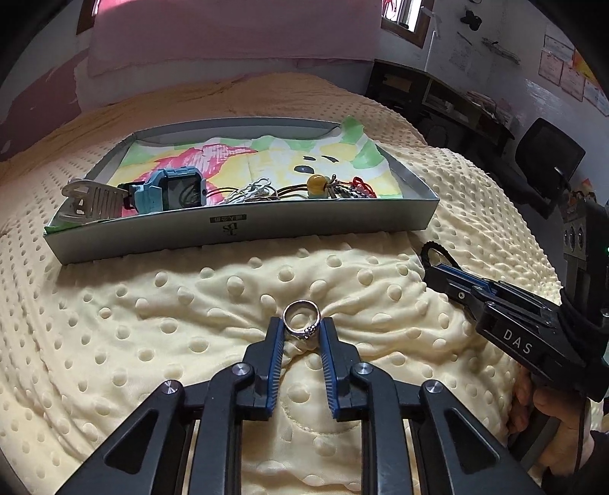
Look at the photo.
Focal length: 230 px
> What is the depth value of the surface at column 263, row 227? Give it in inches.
approx. 5.8 in
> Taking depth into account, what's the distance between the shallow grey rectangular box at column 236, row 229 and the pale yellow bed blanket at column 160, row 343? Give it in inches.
approx. 3.2 in
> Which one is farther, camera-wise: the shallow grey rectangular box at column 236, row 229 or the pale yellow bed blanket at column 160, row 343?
the shallow grey rectangular box
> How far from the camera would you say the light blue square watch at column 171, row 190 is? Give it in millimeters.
approx. 133 mm
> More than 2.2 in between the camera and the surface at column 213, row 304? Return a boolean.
true
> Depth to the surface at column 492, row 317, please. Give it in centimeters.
approx. 10.6 cm
